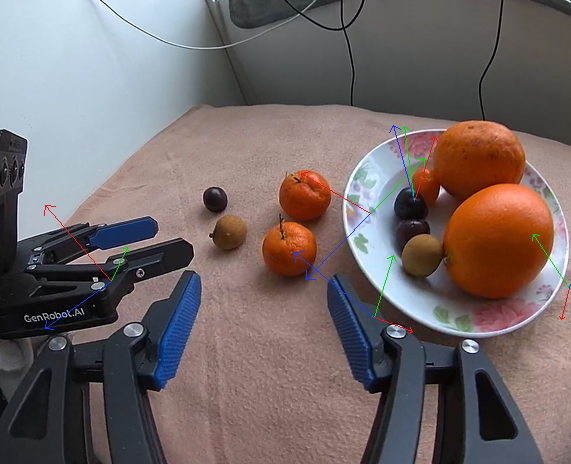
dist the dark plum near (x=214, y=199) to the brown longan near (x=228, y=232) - 55 mm
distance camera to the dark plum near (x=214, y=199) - 246 mm
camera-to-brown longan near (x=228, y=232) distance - 207 mm
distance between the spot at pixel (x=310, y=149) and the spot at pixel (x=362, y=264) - 167 mm
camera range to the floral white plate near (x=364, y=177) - 195 mm
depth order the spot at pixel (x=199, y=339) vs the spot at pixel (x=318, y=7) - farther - the spot at pixel (x=318, y=7)
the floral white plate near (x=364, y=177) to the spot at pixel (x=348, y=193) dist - 24 mm
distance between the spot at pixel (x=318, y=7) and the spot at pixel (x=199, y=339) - 477 mm
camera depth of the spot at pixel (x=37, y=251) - 122 mm
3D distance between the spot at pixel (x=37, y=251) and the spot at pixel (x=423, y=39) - 513 mm
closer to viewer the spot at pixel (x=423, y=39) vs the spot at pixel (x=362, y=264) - the spot at pixel (x=362, y=264)
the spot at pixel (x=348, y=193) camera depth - 183 mm
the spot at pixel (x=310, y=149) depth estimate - 276 mm
